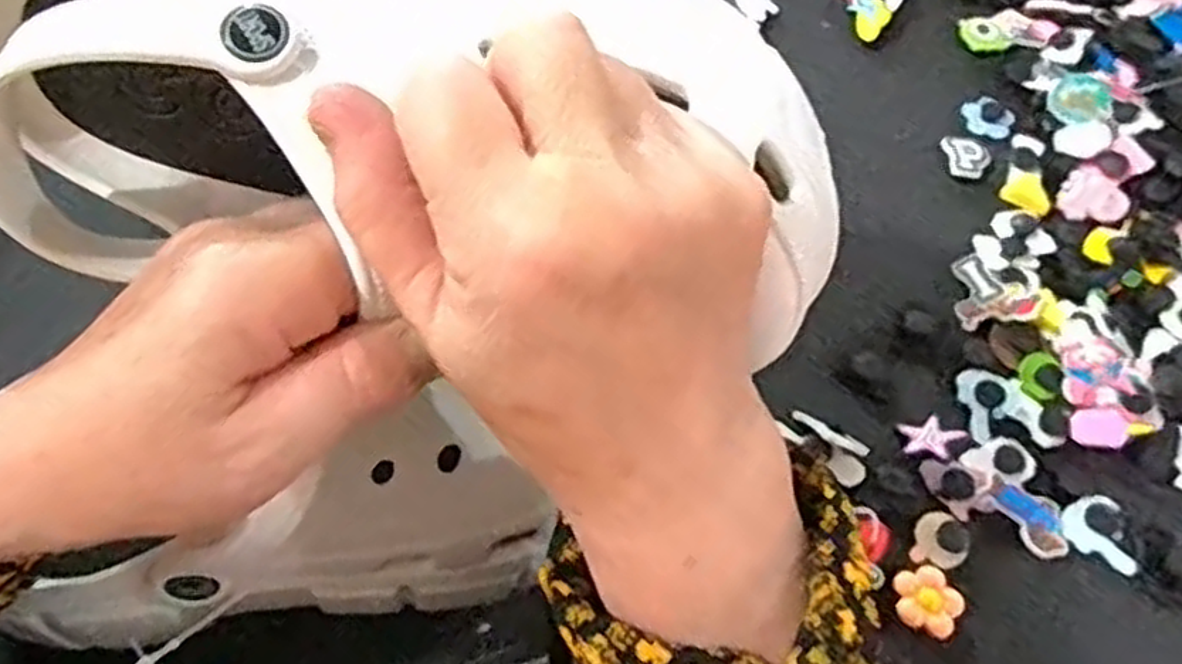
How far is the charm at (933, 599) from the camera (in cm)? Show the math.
Endpoints: (932, 565), (932, 638)
Physical span ≈ 2.7 cm
Span in pixels = 638 - 565 = 73 px
Focal length ≈ 930 px
Depth = focal length · physical span / span in pixels = 930 · 2.7 / 73 = 34.4 cm
